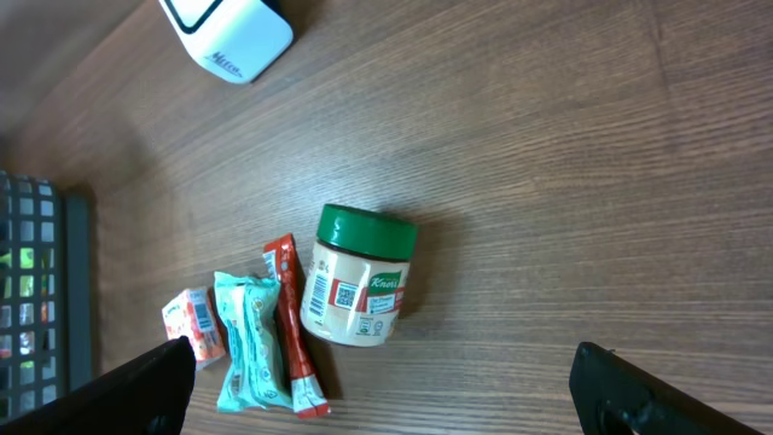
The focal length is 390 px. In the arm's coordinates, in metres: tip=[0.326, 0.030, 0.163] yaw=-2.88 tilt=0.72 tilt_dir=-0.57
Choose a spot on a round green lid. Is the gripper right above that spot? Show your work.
Round green lid: pixel (358, 230)
Spot straight below the gripper: (526, 292)
Offset right in the image ≈ -0.085 m
Offset up in the image ≈ 0.038 m
Image right, in the arm's axes = (cos(yaw), sin(yaw)) = (cos(-2.88), sin(-2.88)) = (-0.966, -0.259)
Image up, in the arm's axes = (-sin(yaw), cos(yaw)) = (0.259, -0.966)
Move = offset right × image right + offset up × image up = -0.085 × (-0.966, -0.259) + 0.038 × (0.259, -0.966) = (0.092, -0.015) m
Goal = tip + move = (0.326, 0.030) + (0.092, -0.015) = (0.418, 0.015) m
Distance to move = √(0.092² + (-0.015)²) = 0.093 m
Lined up (within 0.02 m)? 0.093 ≥ 0.02, so no
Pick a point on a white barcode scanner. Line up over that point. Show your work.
White barcode scanner: pixel (234, 32)
Spot straight below the gripper: (526, 292)
Offset right in the image ≈ -0.227 m
Offset up in the image ≈ 0.214 m
Image right, in the arm's axes = (cos(yaw), sin(yaw)) = (cos(-2.88), sin(-2.88)) = (-0.966, -0.259)
Image up, in the arm's axes = (-sin(yaw), cos(yaw)) = (0.259, -0.966)
Move = offset right × image right + offset up × image up = -0.227 × (-0.966, -0.259) + 0.214 × (0.259, -0.966) = (0.275, -0.148) m
Goal = tip + move = (0.326, 0.030) + (0.275, -0.148) = (0.601, -0.118) m
Distance to move = √(0.275² + (-0.148)²) = 0.312 m
Lined up before moving (within 0.02 m)? 0.312 ≥ 0.02, so no
